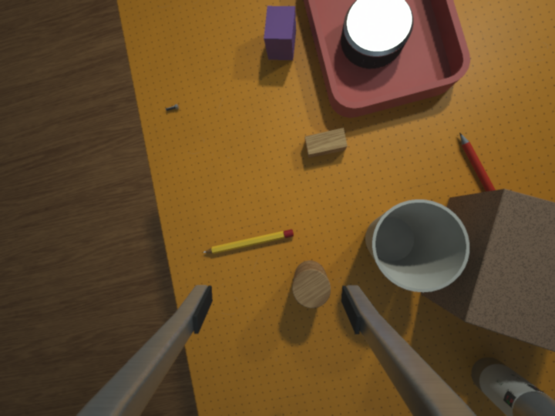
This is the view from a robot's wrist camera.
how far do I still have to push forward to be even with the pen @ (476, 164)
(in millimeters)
The pen @ (476, 164): 183 mm.
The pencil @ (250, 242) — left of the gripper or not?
yes
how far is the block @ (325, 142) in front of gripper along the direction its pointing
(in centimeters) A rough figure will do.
I'd say 20 cm.
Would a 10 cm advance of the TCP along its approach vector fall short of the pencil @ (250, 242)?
yes
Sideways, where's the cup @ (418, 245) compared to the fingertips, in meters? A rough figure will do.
Looks like 0.18 m right.
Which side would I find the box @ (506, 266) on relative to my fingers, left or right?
It's right for the box @ (506, 266).
